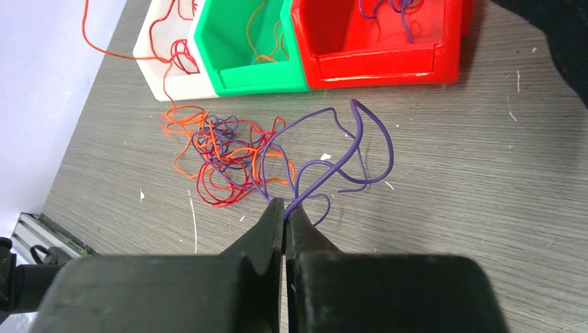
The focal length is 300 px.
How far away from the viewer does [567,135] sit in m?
0.186

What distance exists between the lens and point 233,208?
31.9 cm

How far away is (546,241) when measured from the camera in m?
0.178

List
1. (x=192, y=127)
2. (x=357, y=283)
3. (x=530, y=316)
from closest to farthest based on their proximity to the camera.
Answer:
(x=357, y=283), (x=530, y=316), (x=192, y=127)

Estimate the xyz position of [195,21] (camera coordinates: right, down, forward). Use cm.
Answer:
(-10.0, -15.7, 31.2)

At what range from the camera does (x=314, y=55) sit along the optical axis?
250mm

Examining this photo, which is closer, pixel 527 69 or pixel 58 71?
pixel 527 69

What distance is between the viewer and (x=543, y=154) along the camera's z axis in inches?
7.49

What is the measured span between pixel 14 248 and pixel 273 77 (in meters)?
0.671

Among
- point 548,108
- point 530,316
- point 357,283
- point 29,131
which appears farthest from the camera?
point 29,131

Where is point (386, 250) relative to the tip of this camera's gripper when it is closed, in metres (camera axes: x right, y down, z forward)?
(0.075, 0.042, 0.076)

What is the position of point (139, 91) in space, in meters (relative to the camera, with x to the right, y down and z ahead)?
(-0.257, -0.135, 0.506)

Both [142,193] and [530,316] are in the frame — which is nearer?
[530,316]

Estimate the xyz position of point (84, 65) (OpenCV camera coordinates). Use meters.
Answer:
(-0.479, -0.244, 0.690)

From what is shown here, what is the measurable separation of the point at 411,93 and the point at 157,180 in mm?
332

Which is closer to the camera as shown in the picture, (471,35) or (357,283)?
(357,283)

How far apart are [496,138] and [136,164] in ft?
1.450

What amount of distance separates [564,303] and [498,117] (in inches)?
4.72

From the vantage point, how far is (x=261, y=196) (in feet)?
0.993

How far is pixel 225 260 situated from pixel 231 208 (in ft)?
0.962

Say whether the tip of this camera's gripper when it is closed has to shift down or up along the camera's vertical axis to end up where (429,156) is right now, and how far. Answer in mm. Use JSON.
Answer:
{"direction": "up", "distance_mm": 29}

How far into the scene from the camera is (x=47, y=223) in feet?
1.878

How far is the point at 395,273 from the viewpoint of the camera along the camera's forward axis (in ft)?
0.108

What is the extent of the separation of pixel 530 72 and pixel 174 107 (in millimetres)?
401

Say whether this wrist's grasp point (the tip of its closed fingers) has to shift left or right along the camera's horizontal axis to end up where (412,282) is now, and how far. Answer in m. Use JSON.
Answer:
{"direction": "right", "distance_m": 0.016}

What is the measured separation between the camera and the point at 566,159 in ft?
0.601

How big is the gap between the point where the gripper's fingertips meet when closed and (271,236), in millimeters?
55
